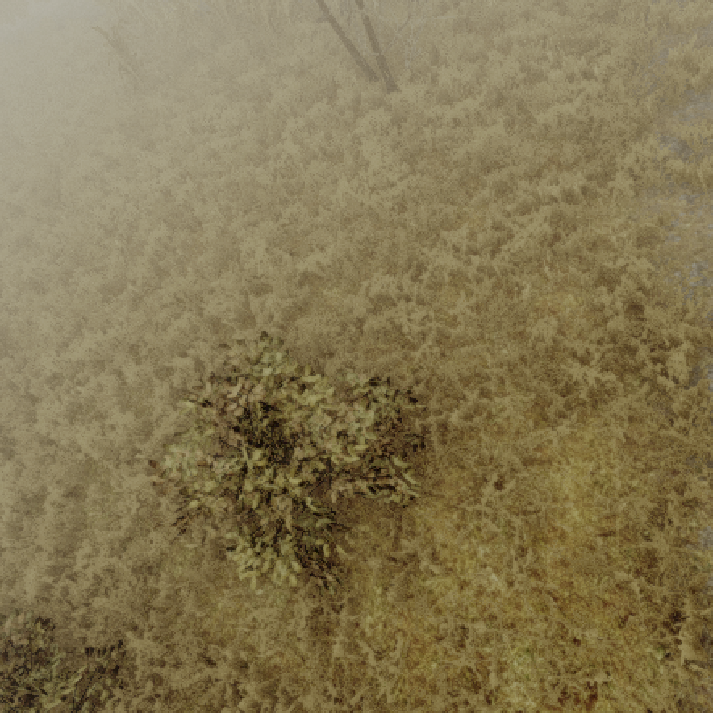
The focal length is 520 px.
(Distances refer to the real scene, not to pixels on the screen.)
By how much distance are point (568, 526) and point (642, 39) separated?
6897 millimetres

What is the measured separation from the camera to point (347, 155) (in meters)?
8.32

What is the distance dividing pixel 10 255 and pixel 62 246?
1.79m

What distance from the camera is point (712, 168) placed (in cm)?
609

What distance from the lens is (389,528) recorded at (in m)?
6.01

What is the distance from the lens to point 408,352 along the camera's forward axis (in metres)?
6.69

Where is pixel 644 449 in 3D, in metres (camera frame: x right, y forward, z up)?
(2.86, 5.57, -0.89)

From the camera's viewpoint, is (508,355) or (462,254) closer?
(508,355)

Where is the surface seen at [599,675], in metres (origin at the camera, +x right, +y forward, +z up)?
(1.99, 4.75, -2.62)

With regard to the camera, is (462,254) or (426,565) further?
(462,254)

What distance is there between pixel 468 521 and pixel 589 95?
6279 mm

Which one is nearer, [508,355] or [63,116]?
[508,355]

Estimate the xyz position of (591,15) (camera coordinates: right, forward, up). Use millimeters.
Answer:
(3793, 8302, 5583)

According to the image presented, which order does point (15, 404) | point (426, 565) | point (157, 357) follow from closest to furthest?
point (426, 565)
point (157, 357)
point (15, 404)

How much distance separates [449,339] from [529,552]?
8.72ft

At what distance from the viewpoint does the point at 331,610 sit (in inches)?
226

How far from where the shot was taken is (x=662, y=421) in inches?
220

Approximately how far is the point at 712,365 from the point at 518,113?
4.79m

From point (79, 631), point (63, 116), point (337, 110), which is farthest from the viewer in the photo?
point (63, 116)

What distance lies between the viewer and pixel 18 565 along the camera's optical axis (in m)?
6.96

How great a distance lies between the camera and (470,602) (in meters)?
5.47

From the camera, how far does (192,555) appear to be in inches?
260

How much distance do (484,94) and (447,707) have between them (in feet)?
26.7
